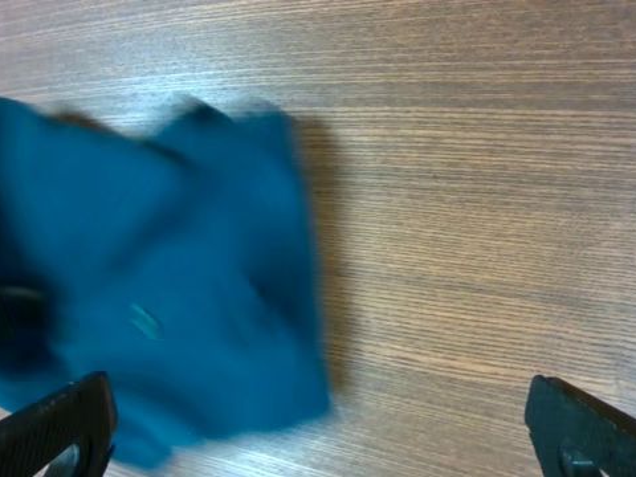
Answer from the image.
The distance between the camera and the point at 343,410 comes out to 27.2 cm.
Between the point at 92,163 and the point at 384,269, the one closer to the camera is the point at 384,269.
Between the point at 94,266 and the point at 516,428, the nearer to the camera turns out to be the point at 516,428.
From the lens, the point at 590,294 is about 21.7 cm away.
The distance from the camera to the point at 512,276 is 22.9 cm.
